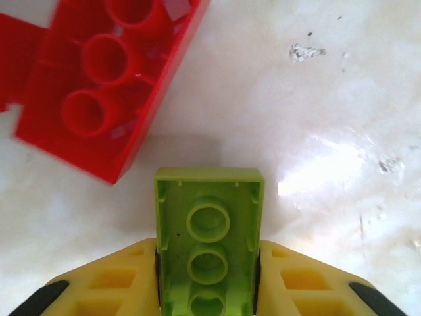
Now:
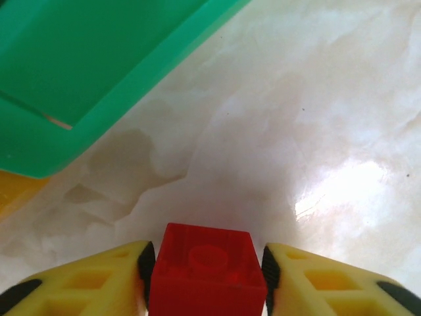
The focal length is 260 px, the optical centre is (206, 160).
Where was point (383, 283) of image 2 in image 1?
on the gripper
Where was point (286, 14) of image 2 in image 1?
out of view
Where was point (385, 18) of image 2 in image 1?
out of view
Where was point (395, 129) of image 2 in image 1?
out of view
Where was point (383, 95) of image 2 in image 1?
out of view
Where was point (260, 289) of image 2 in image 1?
moved
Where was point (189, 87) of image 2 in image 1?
out of view
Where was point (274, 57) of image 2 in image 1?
out of view
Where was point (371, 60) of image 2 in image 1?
out of view
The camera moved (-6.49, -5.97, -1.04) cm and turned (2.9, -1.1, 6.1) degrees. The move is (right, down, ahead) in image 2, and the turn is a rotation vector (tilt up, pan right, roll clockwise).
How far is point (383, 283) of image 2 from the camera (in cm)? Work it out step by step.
Same point in image 1: it moves with the camera, so can't triangulate
Depth ≈ 6.3 cm
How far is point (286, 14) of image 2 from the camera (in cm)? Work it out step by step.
Same point in image 1: out of view, so can't triangulate
Depth ≈ 8.2 cm
